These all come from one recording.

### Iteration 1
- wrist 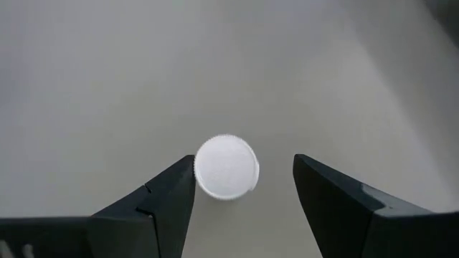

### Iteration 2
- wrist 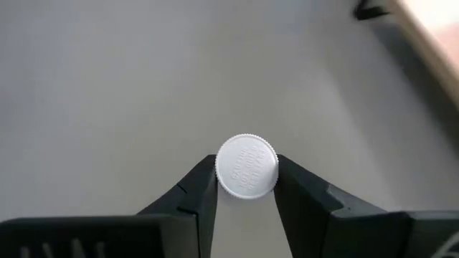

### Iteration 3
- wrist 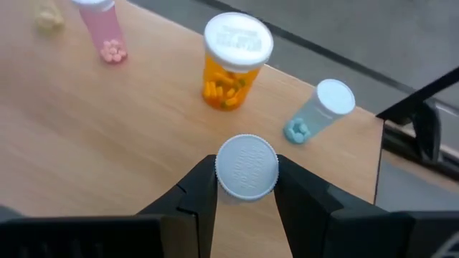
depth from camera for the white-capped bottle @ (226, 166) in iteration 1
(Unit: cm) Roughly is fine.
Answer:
10 cm
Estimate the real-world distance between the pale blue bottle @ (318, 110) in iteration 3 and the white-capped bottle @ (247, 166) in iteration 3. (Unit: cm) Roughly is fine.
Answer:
8 cm
